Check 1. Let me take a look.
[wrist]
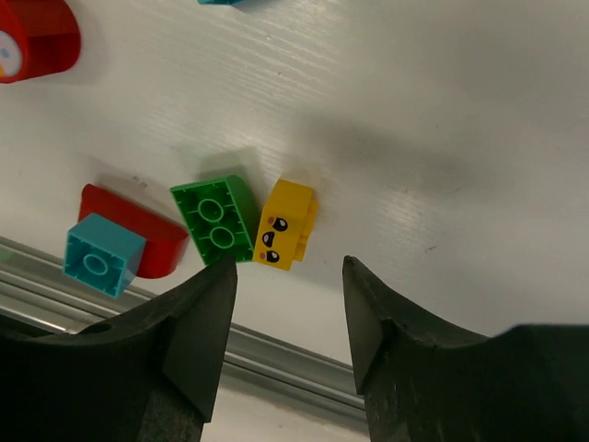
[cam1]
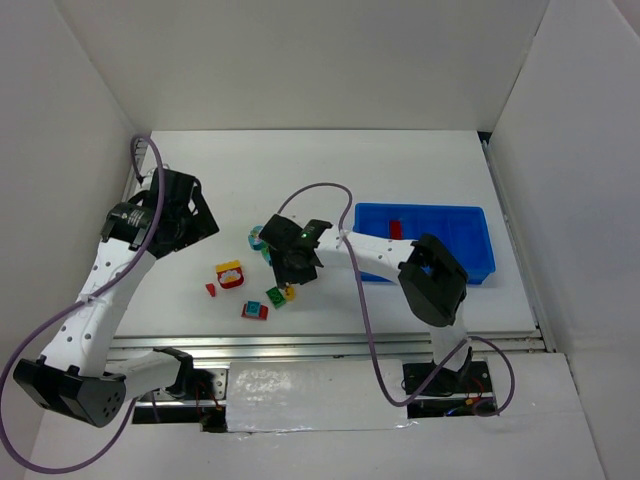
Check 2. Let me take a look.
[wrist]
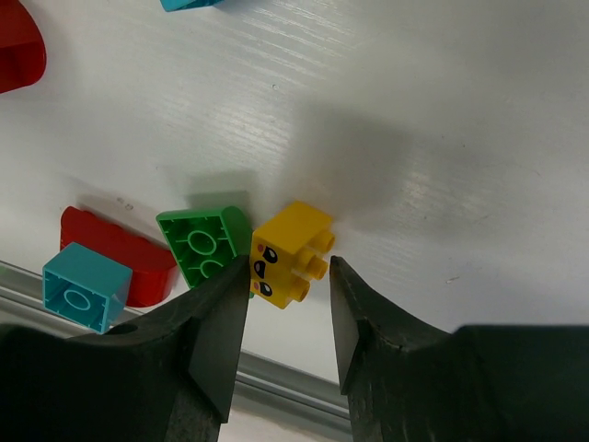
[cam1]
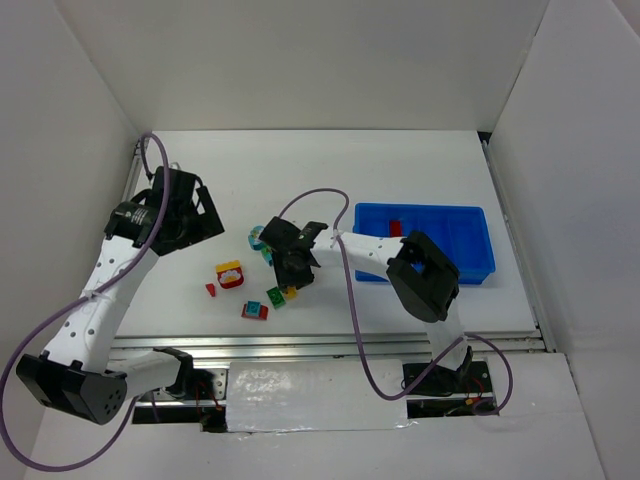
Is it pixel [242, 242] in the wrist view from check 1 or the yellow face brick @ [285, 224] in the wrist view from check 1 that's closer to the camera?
The yellow face brick @ [285, 224] in the wrist view from check 1
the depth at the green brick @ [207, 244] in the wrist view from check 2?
0.160 metres
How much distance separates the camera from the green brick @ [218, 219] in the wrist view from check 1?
0.178 metres
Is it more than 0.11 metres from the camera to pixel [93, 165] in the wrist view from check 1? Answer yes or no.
Yes
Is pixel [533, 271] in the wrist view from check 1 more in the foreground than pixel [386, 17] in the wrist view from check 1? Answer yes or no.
No
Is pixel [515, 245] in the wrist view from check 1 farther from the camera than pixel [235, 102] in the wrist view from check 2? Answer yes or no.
Yes
